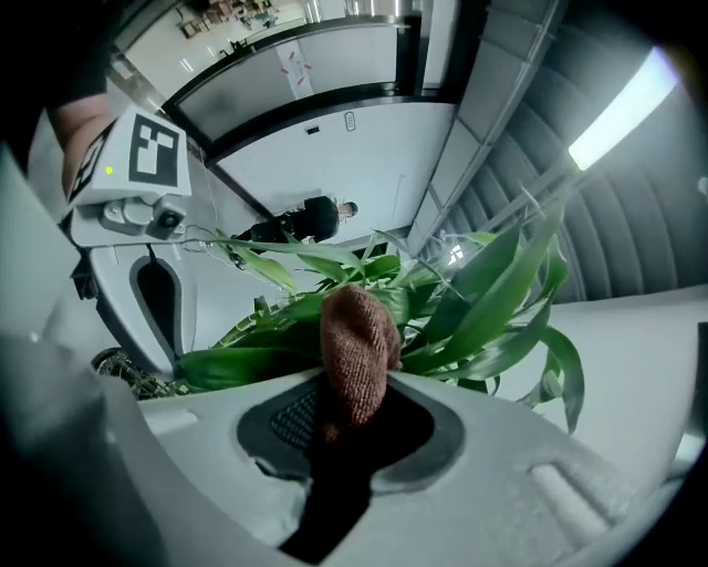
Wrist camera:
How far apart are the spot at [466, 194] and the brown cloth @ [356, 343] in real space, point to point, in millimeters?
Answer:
Around 3019 mm.
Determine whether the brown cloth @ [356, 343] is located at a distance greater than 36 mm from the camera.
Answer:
yes
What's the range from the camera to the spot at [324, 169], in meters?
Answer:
Approximately 2.183 m.
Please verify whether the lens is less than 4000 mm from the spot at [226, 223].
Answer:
yes
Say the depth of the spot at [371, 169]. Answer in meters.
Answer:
Around 2.387 m.
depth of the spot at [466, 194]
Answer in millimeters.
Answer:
Maybe 2129 mm.
